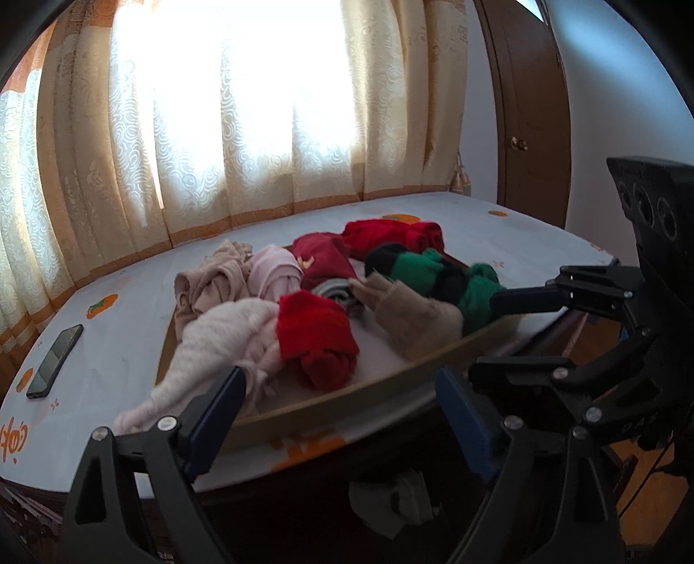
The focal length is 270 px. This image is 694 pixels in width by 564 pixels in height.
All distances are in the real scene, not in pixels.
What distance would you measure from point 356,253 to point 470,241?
17.5 cm

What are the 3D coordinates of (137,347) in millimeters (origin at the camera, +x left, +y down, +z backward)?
(224, 57, -227)

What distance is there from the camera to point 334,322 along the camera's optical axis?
176 mm

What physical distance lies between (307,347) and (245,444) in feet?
0.242

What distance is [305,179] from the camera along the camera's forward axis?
0.602 m

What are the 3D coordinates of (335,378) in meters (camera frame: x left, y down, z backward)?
(0.003, 0.053, -0.164)

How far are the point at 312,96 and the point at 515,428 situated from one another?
27.57 inches

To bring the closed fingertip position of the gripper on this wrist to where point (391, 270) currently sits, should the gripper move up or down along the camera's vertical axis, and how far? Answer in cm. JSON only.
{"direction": "up", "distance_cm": 5.8}

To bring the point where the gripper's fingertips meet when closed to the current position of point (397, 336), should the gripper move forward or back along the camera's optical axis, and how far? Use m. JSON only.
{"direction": "forward", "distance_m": 0.058}

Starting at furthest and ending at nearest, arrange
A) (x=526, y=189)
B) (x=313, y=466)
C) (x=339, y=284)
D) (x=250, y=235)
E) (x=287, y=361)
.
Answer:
(x=526, y=189), (x=250, y=235), (x=339, y=284), (x=287, y=361), (x=313, y=466)

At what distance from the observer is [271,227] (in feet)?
1.772

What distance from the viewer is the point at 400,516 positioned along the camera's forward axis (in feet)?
0.604

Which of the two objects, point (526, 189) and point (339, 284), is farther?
point (526, 189)

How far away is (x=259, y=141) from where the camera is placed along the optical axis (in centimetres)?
52.4

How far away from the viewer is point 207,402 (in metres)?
0.080

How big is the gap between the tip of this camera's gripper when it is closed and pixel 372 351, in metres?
0.080

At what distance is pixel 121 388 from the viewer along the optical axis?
175 mm

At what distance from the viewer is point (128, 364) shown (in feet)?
0.671

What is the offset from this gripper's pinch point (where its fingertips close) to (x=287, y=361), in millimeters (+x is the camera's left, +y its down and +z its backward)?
(35, 9, -41)

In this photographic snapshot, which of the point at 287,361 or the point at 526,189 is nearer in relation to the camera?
the point at 287,361

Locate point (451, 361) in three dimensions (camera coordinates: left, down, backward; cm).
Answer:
(-7.5, 4.4, -16.5)

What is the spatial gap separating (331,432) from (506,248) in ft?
1.134

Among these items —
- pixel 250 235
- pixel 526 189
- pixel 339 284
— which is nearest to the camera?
pixel 339 284

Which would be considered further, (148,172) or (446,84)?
(446,84)

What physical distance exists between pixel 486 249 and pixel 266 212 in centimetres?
49.8

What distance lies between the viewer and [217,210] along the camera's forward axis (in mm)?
564
